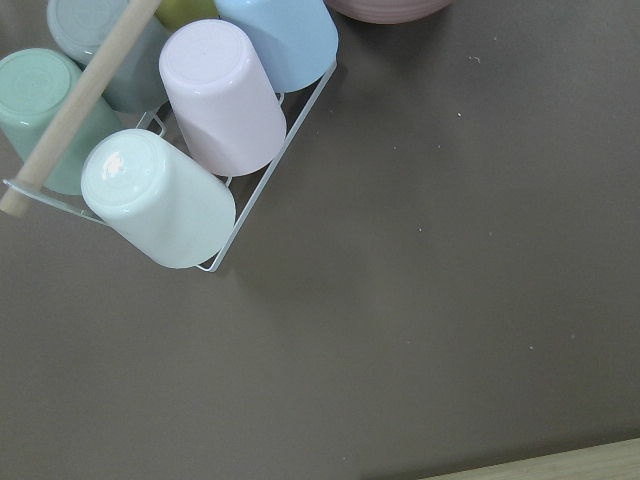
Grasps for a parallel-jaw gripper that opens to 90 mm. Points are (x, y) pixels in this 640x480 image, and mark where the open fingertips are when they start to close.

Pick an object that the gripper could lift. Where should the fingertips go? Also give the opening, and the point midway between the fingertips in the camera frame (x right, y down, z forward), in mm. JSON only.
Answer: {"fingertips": [[145, 257], [151, 126]], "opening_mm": 85, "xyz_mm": [-109, -33, 294]}

